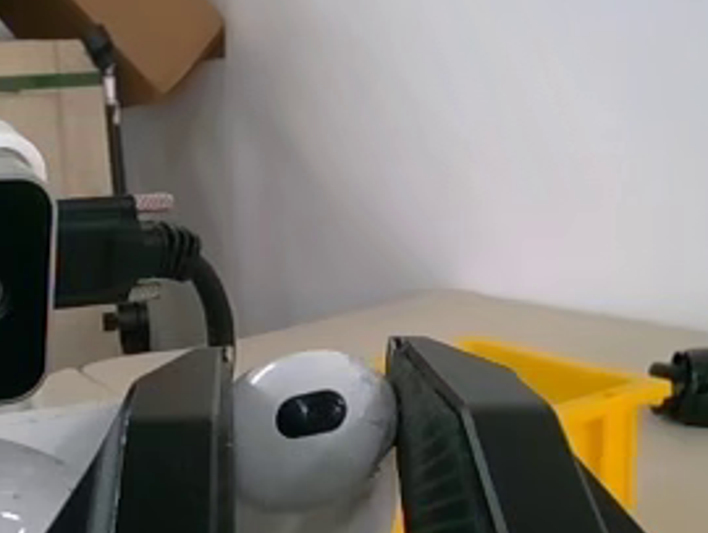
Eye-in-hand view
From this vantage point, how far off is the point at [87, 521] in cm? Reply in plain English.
I'd estimate 6.7 cm.
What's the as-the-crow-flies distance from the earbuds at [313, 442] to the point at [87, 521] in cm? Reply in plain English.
I'd say 2.7 cm.
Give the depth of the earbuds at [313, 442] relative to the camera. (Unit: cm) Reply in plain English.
It's about 9.0 cm away.
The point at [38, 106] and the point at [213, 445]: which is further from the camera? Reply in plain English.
That's the point at [38, 106].
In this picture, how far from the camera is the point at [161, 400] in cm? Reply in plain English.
The camera is 7.8 cm from the point at [161, 400].
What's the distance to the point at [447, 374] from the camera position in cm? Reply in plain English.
Close to 8.7 cm.
